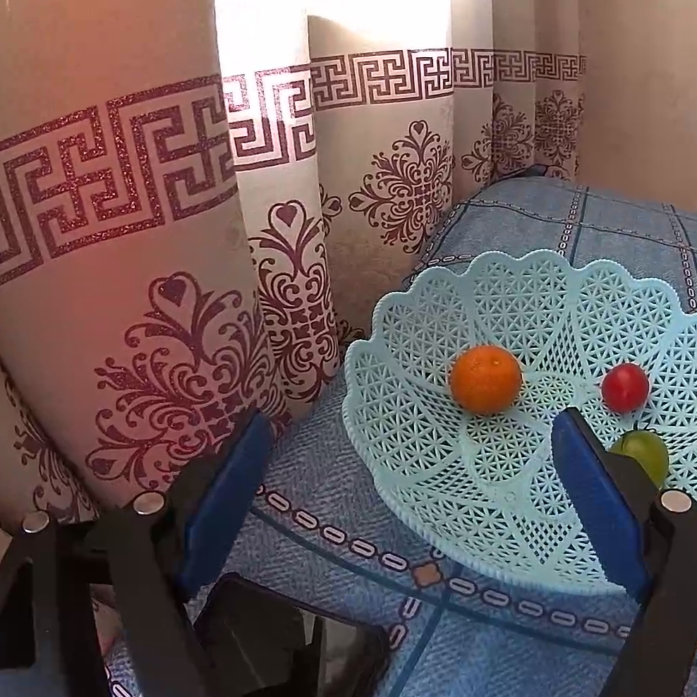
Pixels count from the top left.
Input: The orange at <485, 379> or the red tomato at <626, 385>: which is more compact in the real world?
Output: red tomato
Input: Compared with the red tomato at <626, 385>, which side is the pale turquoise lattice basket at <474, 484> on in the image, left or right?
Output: left
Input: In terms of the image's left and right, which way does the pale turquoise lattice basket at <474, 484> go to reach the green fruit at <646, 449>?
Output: right
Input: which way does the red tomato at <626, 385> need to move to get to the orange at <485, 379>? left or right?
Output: left
